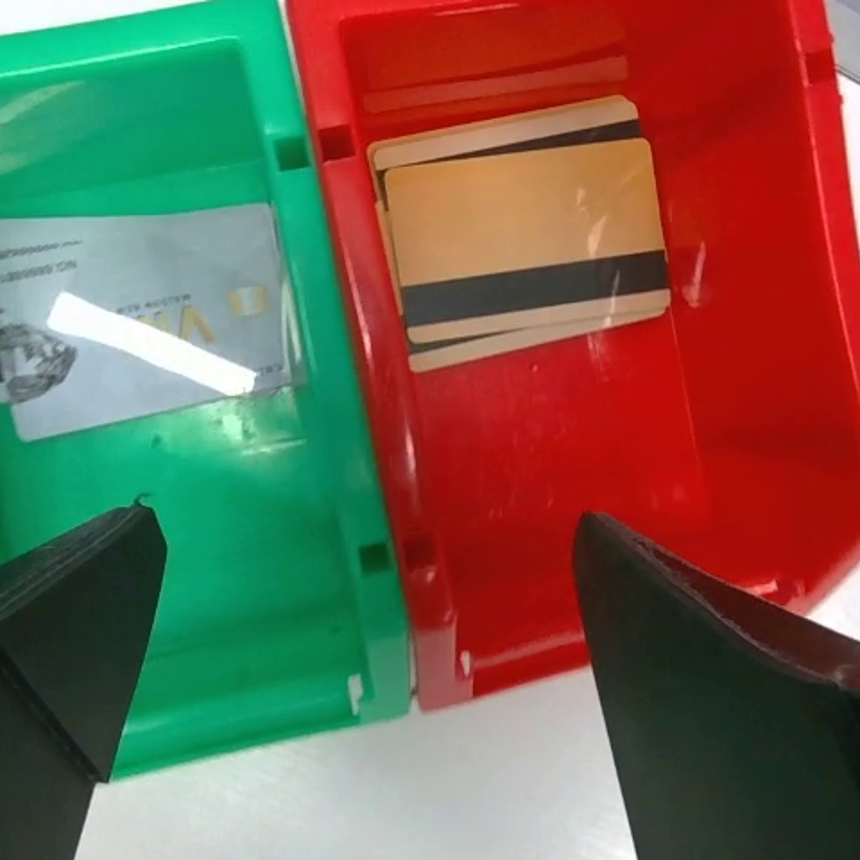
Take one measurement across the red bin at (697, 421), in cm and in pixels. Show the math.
True span ~ 12.0 cm
Edges: (360, 354), (858, 259)
Span in pixels = sqrt((858 - 360)**2 + (354 - 259)**2) = 507 px
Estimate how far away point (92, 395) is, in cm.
23.5
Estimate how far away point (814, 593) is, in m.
0.209
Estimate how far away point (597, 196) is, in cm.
24.7
